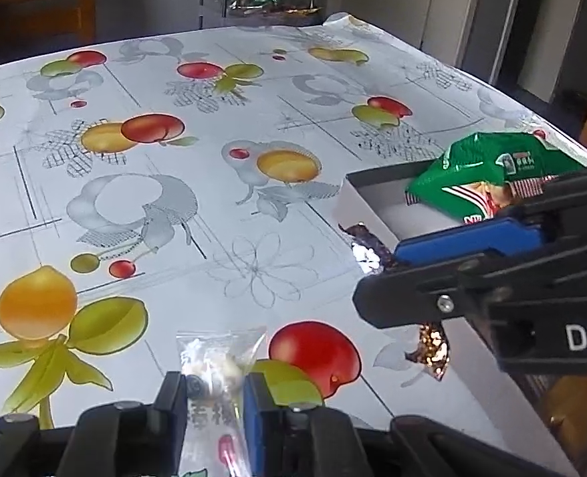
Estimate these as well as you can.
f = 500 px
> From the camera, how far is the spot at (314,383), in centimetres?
26.9
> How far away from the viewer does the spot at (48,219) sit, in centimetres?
33.8
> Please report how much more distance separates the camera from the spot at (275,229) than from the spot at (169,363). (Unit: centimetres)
10.4
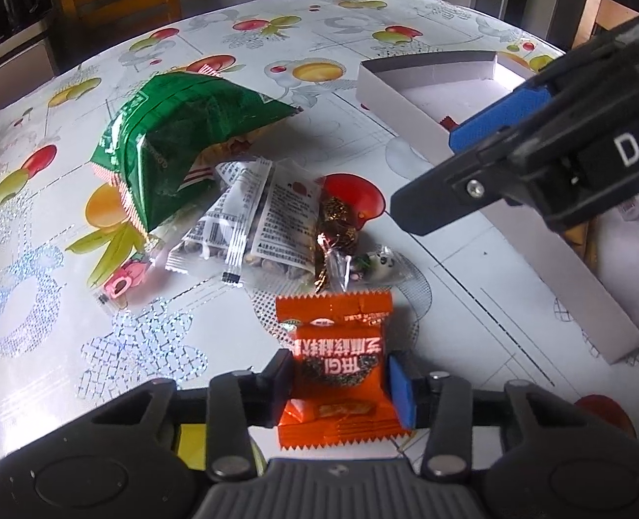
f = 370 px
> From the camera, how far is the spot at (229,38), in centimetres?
44.4
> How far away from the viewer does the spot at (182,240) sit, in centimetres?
19.1
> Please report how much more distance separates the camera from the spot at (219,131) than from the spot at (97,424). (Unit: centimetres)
15.6
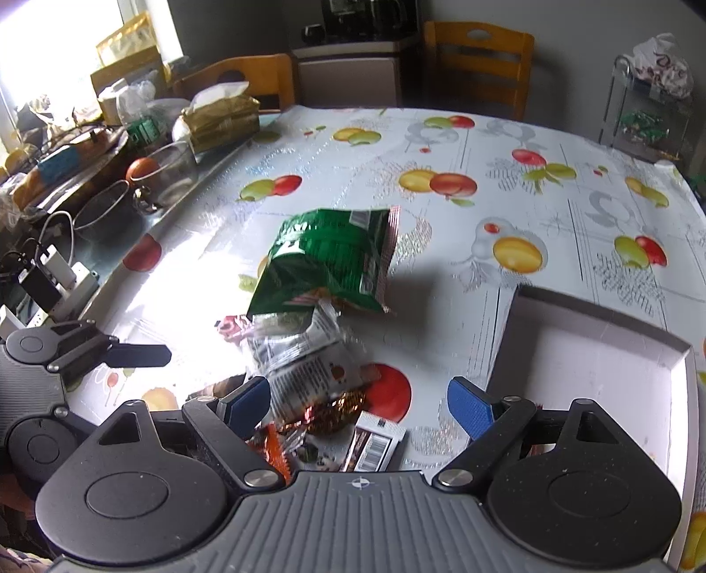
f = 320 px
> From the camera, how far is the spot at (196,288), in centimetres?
33.6
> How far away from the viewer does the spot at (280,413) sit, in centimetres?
22.6
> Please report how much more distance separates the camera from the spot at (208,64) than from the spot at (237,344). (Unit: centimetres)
58.9
